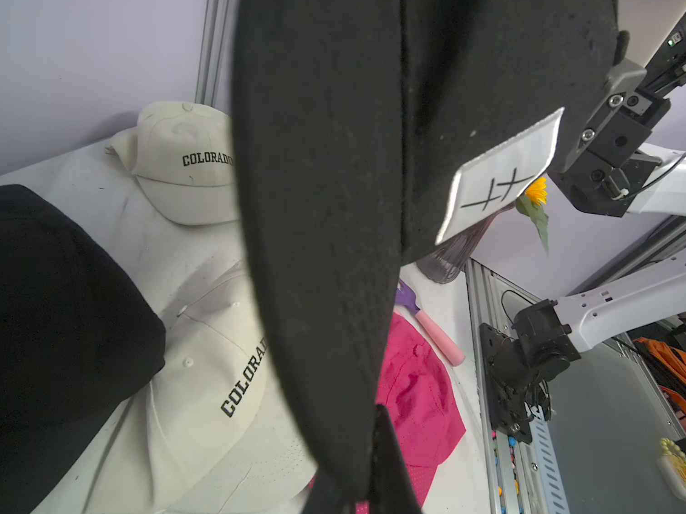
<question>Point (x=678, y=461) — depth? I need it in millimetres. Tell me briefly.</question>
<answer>About 552 mm.</answer>
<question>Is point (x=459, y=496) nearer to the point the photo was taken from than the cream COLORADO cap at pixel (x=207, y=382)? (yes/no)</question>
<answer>no</answer>
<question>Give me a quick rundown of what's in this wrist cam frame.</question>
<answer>A large dark item with a white patch is right up against the camera and blocks much of the view. Behind it is a white marbled surface with cream caps, a bright pink cap, a pink-and-purple handled item and a yellow flower in a clear container. White and black robot arm parts are on the right, and there's another black item at the left edge.</answer>
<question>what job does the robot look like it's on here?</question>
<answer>It looks like it's handling or sorting caps on a table.</answer>
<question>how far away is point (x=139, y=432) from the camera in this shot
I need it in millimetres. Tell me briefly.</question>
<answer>About 289 mm from the camera.</answer>
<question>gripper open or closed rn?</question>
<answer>Can't tell, the dark item close to the camera hides most of the gripper.</answer>
